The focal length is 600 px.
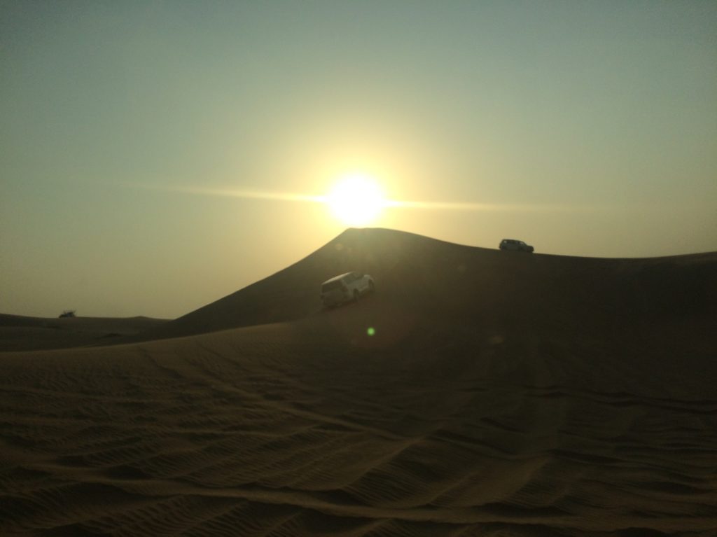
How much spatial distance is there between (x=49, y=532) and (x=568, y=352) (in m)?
14.8

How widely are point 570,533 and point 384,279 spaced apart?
94.4 feet

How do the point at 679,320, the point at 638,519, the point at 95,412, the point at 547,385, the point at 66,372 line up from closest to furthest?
the point at 638,519, the point at 95,412, the point at 66,372, the point at 547,385, the point at 679,320

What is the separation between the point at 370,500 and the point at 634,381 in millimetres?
10136

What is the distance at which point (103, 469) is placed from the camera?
6.27 m

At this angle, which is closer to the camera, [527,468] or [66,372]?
[527,468]

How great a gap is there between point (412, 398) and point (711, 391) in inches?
263

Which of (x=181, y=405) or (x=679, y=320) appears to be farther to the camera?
(x=679, y=320)

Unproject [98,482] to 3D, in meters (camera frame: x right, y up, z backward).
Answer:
(-2.52, -2.08, -5.82)

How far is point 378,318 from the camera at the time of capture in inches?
915

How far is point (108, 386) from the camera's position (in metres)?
10.2

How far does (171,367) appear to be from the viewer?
39.7 feet

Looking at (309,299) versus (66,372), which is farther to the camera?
(309,299)

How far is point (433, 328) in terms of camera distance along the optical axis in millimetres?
20578

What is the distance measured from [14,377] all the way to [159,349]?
439cm

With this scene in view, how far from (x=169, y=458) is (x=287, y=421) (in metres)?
2.25

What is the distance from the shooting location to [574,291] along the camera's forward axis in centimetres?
2941

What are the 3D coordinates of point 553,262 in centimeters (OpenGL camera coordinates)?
(1194, 39, -3678)

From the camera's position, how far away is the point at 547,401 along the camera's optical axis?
11312mm

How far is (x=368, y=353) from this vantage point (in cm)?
1603

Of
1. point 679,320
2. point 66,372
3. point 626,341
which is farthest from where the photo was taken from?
point 679,320

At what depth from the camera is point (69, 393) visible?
947 cm

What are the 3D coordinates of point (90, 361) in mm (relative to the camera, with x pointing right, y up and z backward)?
(-5384, -1872, -12078)
